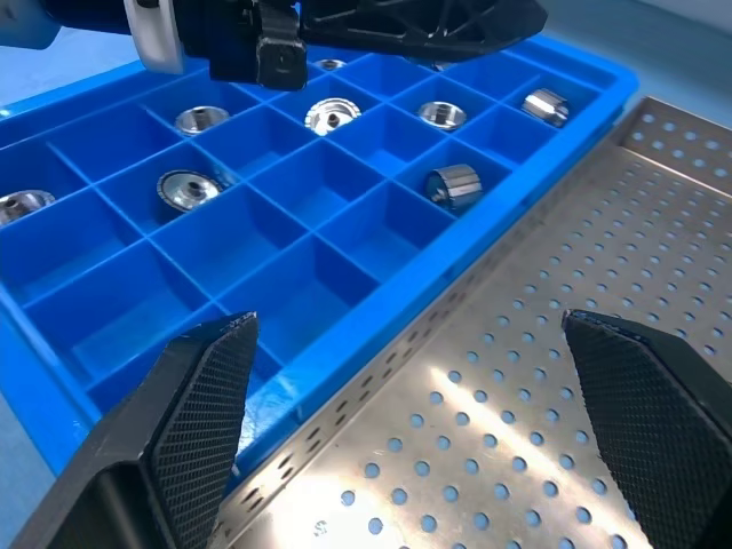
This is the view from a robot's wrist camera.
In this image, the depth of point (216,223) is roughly 10 in.
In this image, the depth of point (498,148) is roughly 12 in.
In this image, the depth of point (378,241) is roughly 10 in.
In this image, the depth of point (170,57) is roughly 5 in.
